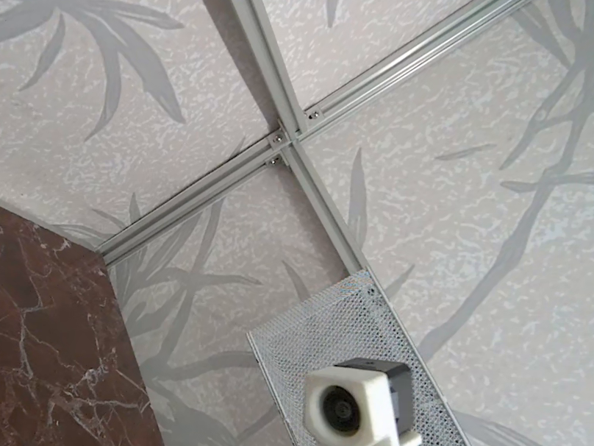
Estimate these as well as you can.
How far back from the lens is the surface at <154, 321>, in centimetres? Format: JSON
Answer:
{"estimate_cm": 81.2}
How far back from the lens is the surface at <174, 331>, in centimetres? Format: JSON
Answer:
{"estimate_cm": 80.3}
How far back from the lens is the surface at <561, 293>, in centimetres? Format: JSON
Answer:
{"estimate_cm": 73.4}
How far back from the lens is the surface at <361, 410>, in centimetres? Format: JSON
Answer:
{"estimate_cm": 22.0}
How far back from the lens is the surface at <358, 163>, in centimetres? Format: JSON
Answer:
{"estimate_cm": 83.2}
